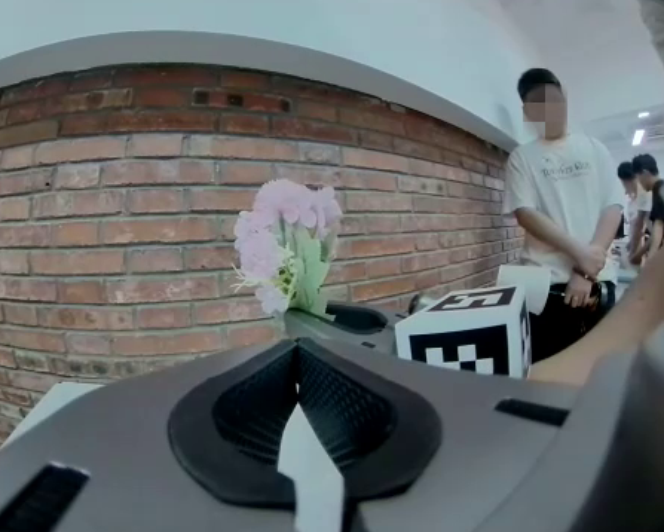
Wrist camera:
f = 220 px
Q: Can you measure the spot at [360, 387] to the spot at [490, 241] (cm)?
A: ~111.1 cm
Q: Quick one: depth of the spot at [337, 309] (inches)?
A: ~9.3 in
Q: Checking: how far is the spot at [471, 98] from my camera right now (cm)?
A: ~55.1 cm
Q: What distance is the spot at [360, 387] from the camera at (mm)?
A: ~74 mm
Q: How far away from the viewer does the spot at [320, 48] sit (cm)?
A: ~31.4 cm
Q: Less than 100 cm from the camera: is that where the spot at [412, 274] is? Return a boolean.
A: true
